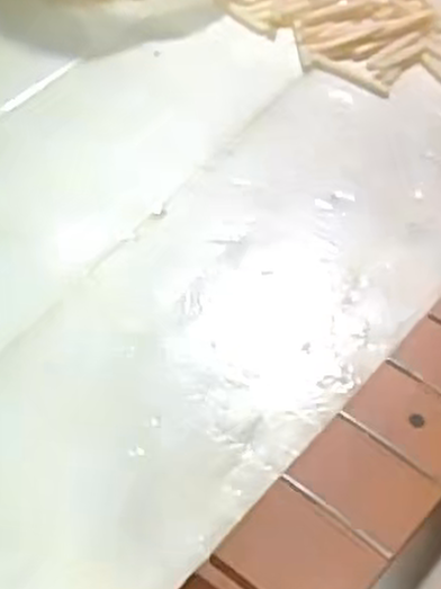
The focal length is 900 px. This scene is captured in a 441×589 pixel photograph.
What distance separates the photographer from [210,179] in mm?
420

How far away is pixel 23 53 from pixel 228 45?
0.111 meters

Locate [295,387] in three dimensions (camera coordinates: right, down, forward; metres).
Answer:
(0.029, 0.036, 0.344)

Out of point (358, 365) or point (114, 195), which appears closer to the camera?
point (358, 365)

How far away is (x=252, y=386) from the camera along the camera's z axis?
0.342 m

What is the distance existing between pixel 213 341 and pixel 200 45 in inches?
8.11

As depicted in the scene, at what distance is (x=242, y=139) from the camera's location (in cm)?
44.4

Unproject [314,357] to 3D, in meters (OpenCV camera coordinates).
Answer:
(0.037, 0.025, 0.355)

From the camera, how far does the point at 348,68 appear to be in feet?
1.626

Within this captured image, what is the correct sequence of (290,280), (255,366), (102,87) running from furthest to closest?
(102,87) → (290,280) → (255,366)

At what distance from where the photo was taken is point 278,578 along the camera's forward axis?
259 mm

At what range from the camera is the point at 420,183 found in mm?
439

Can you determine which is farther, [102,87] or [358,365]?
[102,87]

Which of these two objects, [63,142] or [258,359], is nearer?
[258,359]

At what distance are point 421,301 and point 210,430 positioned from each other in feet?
0.374

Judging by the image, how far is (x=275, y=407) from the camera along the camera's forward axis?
13.22 inches

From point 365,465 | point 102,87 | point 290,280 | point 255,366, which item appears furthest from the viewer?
point 102,87

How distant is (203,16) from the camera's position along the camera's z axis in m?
0.518

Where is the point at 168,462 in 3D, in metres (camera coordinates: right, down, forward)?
(-0.018, 0.059, 0.313)

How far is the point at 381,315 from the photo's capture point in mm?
375

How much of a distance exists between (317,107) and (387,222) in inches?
3.39

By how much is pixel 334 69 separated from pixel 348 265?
146 mm

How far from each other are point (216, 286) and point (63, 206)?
3.10 inches
